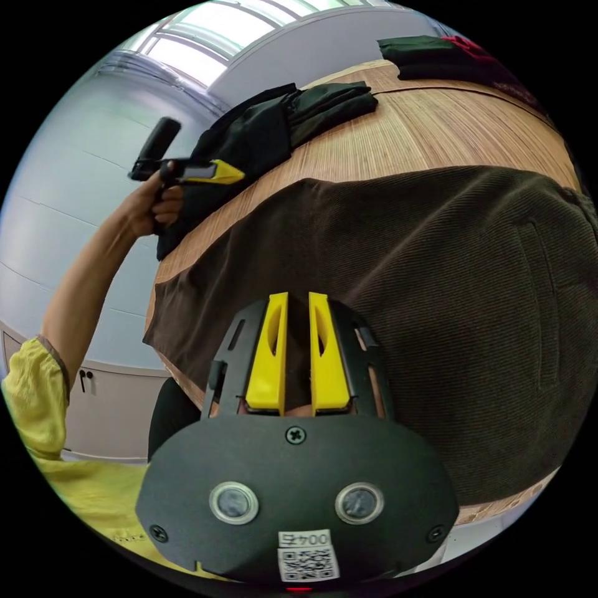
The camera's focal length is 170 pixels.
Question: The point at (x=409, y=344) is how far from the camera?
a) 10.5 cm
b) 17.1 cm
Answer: a

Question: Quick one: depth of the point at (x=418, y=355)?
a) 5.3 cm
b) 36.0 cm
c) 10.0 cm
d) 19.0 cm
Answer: c

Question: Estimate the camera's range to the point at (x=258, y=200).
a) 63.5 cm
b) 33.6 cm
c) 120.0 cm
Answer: b

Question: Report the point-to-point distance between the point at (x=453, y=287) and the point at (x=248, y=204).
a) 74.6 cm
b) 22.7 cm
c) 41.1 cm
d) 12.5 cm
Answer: c

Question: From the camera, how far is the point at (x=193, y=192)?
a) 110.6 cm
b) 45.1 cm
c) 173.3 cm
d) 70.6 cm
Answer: b

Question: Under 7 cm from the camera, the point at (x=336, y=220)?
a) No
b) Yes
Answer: a

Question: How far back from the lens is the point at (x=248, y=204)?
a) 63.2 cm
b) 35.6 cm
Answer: b

